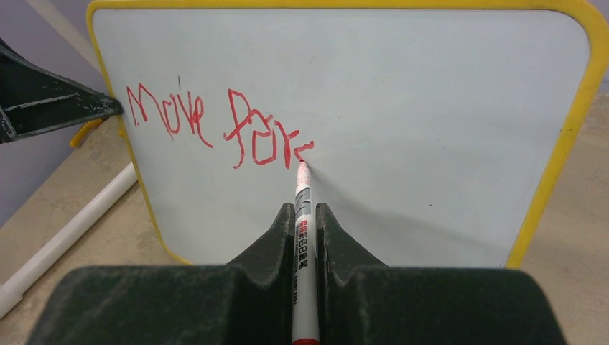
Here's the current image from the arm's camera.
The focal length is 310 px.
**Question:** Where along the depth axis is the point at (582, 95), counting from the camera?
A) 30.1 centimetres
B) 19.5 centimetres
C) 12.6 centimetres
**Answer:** C

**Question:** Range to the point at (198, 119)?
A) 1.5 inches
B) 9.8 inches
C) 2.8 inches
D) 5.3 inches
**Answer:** B

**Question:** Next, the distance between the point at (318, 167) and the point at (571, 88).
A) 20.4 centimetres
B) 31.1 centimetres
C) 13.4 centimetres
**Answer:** C

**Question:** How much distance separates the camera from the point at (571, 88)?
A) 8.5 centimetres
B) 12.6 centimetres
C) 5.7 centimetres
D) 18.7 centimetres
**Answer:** B

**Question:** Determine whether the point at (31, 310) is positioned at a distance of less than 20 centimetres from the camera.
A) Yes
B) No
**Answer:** B

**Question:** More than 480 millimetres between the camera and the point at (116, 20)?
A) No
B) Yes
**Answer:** A

